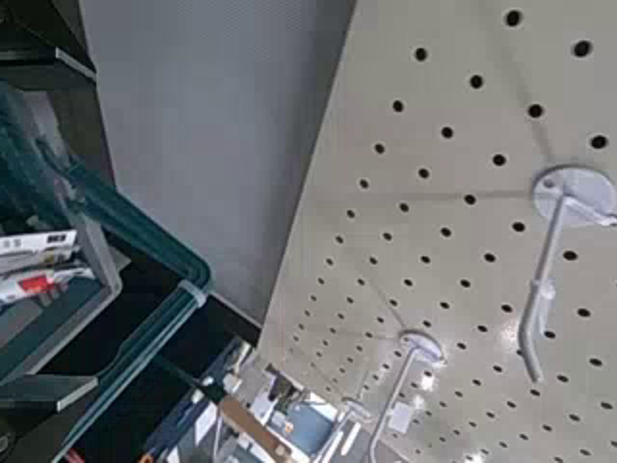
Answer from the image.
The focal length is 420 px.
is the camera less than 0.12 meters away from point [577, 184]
no

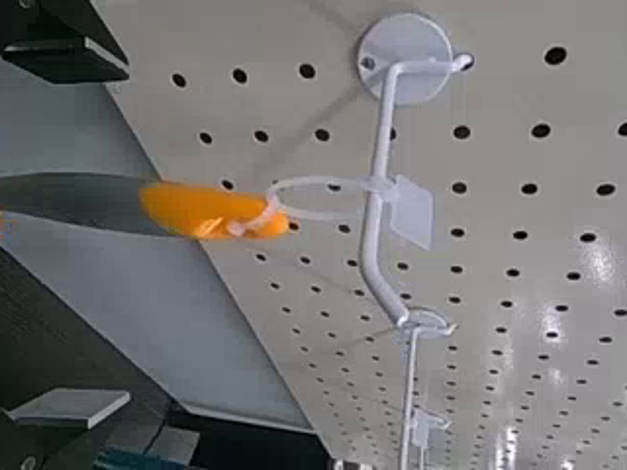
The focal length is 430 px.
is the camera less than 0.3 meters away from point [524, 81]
yes

